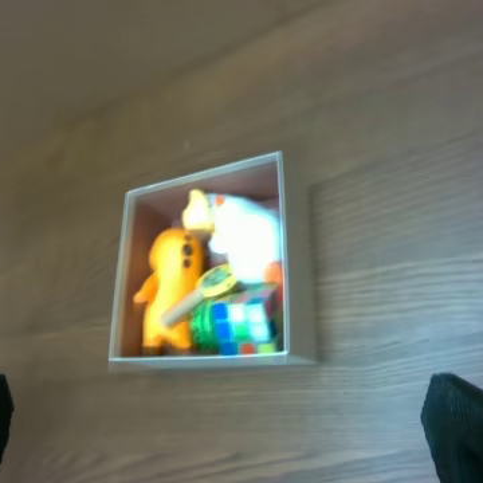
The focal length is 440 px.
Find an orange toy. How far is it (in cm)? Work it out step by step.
Location: (177, 247)
Opposite edges: (158, 348), (176, 228)
Size in pixels = sqrt((176 - 158)^2 + (348 - 228)^2) = 121 px
Actual size: about 13.4 cm
Depth = focal length * actual size / size in pixels = 440 * 13.4 / 121 = 48.7 cm
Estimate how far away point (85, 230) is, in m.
0.667
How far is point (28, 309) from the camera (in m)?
0.675
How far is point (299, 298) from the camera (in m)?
0.399
